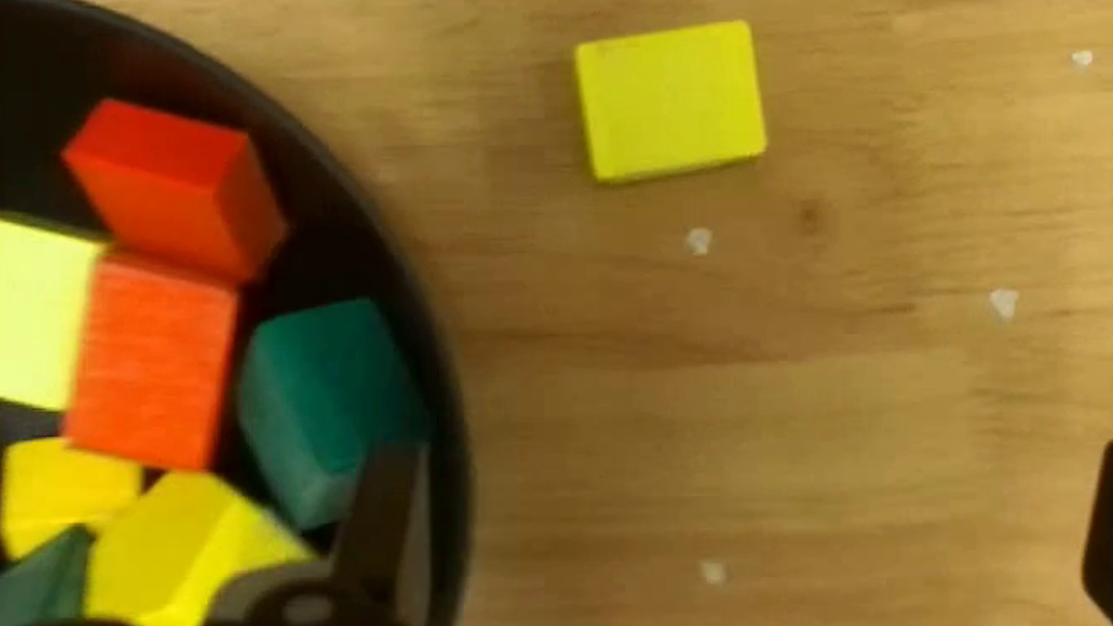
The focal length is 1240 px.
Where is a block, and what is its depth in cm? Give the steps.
Position in the image: (155, 360)
Edges: (134, 460), (173, 266)
Span in pixels = √((173 − 134)² + (460 − 266)²) = 198 px
True span ≈ 3.7 cm
Depth = focal length × true span / span in pixels = 1240 × 3.7 / 198 = 23.2 cm
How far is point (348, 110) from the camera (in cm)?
27.6
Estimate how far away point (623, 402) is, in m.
0.285
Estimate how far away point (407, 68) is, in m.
0.276
